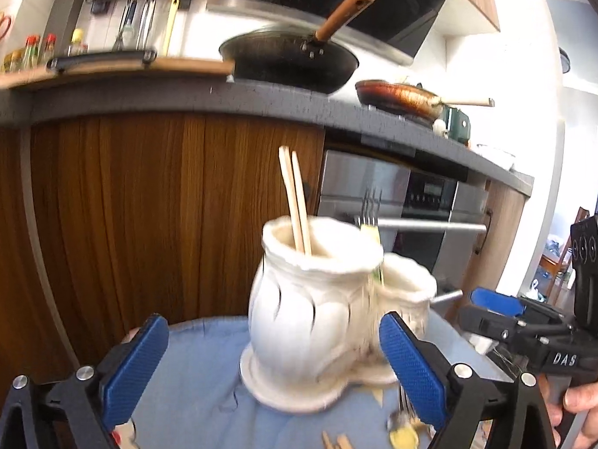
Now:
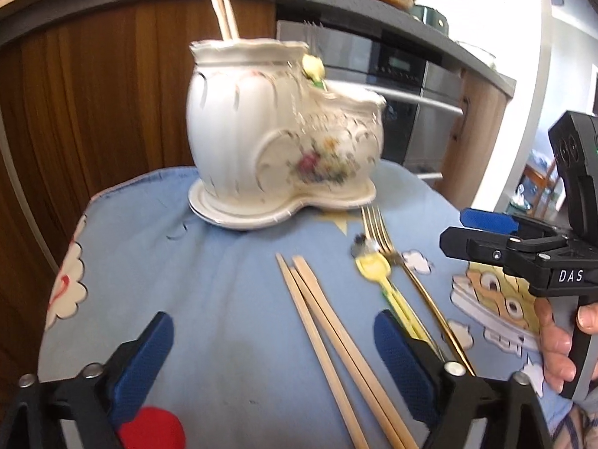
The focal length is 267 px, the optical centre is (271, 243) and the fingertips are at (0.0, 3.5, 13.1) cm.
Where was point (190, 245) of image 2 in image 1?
[244, 423]
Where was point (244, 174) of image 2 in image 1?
[307, 377]
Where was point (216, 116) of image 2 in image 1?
[288, 333]
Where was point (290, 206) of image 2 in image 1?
[338, 387]
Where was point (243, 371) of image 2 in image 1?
out of view
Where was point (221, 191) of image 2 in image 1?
[279, 381]
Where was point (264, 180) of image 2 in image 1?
[322, 379]
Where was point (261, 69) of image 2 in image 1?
[339, 288]
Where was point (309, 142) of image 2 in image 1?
[366, 345]
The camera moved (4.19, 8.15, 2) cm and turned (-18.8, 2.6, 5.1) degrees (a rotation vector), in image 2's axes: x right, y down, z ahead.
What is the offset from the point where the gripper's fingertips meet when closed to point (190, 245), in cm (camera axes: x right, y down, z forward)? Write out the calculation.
Same point in image 1: (244, 423)
Lens distortion: too large to triangulate
Estimated depth ~ 20.4 cm
Right of the camera ~ -6.4 cm
Down from the camera ~ 0.1 cm
From the fingertips = (right, down, depth) - fingertips = (-6.4, 0.1, 20.4) - (0.0, 3.5, 13.1) = (-6.4, -3.4, 7.3) cm
Between the fingers? no
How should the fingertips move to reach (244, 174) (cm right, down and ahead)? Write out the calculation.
Same point in image 1: (307, 377)
Lens distortion: too large to triangulate
Estimated depth ~ 18.2 cm
Right of the camera ~ -1.9 cm
Down from the camera ~ -4.9 cm
From the fingertips = (right, down, depth) - fingertips = (-1.9, -4.9, 18.2) - (0.0, 3.5, 13.1) = (-1.9, -8.4, 5.1) cm
Between the fingers? no
